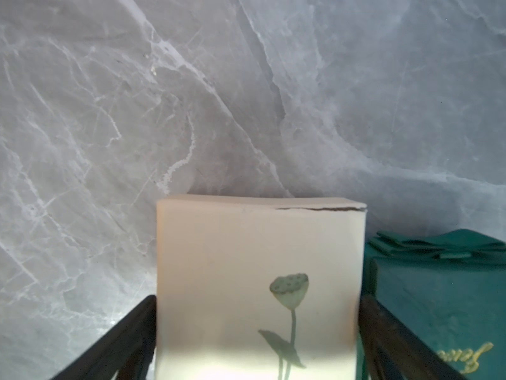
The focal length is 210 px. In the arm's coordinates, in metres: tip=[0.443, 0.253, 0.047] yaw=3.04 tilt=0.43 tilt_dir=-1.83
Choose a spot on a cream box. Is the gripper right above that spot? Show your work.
Cream box: at (257, 246)
Going straight down, the gripper lands at: (260, 306)
Error right in the picture ≈ -0.002 m
Error up in the picture ≈ 0.028 m
Picture right, in the arm's axes = (cos(yaw), sin(yaw)) = (cos(3.04), sin(3.04)) = (-0.995, 0.101)
Picture up, in the arm's axes = (-sin(yaw), cos(yaw)) = (-0.101, -0.995)
Move = error right · picture right + error up · picture up = -0.002 · (-0.995, 0.101) + 0.028 · (-0.101, -0.995) = (-0.001, -0.028) m
Target = tip + move = (0.443, 0.253) + (-0.001, -0.028) = (0.442, 0.225) m
Length of the move = √((-0.001)² + (-0.028)²) = 0.028 m
Lined up (within 0.02 m)? 0.028 ≥ 0.02, so no
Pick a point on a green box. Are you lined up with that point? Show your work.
Green box: at (454, 296)
Going straight down, the gripper lands at: (260, 306)
Error right in the picture ≈ 0.088 m
Error up in the picture ≈ 0.005 m
Picture right, in the arm's axes = (cos(yaw), sin(yaw)) = (cos(3.04), sin(3.04)) = (-0.995, 0.101)
Picture up, in the arm's axes = (-sin(yaw), cos(yaw)) = (-0.101, -0.995)
Move = error right · picture right + error up · picture up = 0.088 · (-0.995, 0.101) + 0.005 · (-0.101, -0.995) = (-0.088, 0.004) m
Target = tip + move = (0.443, 0.253) + (-0.088, 0.004) = (0.355, 0.257) m
Length of the move = √((-0.088)² + 0.004²) = 0.088 m
Lined up (within 0.02 m)? 0.088 ≥ 0.02, so no
